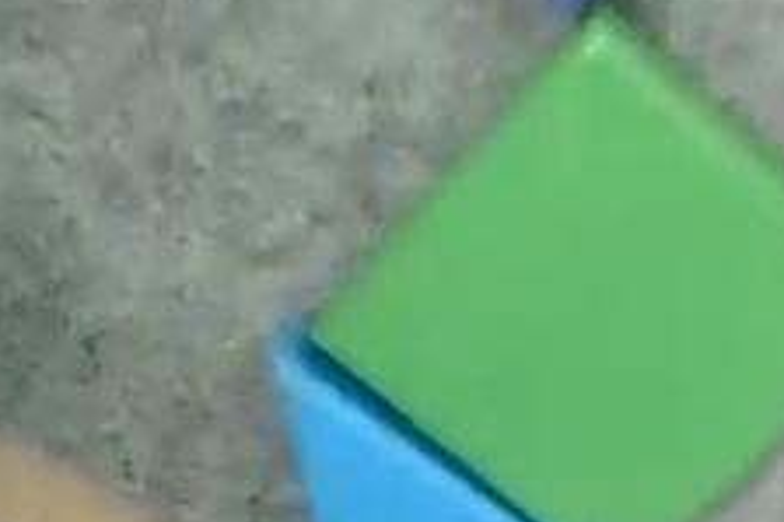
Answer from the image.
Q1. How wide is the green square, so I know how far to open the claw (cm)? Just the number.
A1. 3.5

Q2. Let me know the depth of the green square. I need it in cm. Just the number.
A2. 12.7

